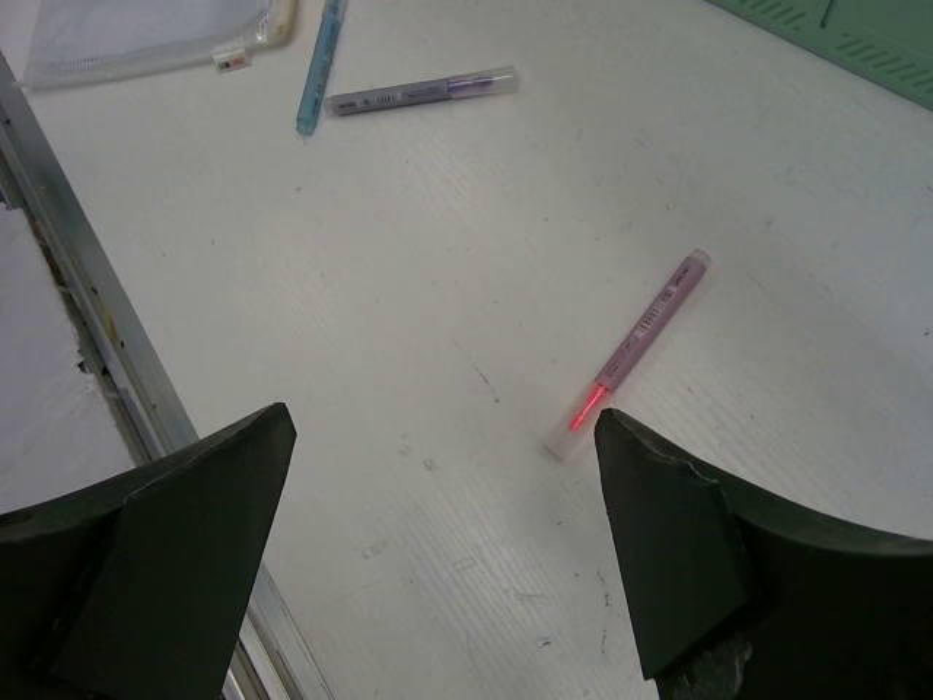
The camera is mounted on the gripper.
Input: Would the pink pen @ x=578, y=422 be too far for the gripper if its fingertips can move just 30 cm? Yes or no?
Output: No
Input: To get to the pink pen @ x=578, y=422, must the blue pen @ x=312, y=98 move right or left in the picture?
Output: Right
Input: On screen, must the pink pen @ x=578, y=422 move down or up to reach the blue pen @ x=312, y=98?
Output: Up
